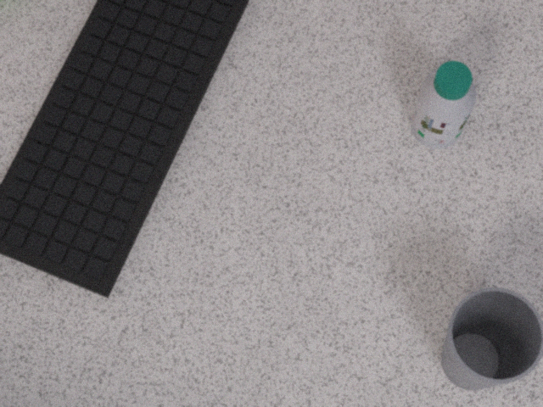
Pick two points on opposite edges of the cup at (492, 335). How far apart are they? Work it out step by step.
True size ≈ 7.4 cm
Edge pixels: (492, 287), (492, 386)
Size in pixels = 386 - 287 = 99 px
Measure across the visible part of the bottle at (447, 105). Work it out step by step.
True size ≈ 4.5 cm
Edge pixels: (418, 96), (469, 113)
Size in pixels = √((469 - 418)² + (113 - 96)²) = 54 px
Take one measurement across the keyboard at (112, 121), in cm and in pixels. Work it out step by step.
True size ≈ 13.1 cm
Edge pixels: (49, 91), (177, 152)
Size in pixels = √((177 - 49)² + (152 - 91)²) = 142 px
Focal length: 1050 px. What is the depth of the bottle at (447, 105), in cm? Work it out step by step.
Depth = focal length × true size / size in pixels = 1050 × 4.5 / 54 = 87.5 cm
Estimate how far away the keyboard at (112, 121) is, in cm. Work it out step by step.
Depth = focal length × true size / size in pixels = 1050 × 13.1 / 142 = 96.9 cm
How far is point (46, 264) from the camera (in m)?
0.91
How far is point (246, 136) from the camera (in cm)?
95.6
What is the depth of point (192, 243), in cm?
92.5
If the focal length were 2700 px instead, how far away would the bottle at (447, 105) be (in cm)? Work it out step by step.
Depth = focal length × true size / size in pixels = 2700 × 4.5 / 54 = 225.0 cm
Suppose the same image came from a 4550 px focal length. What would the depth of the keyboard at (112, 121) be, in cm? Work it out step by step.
Depth = focal length × true size / size in pixels = 4550 × 13.1 / 142 = 419.8 cm
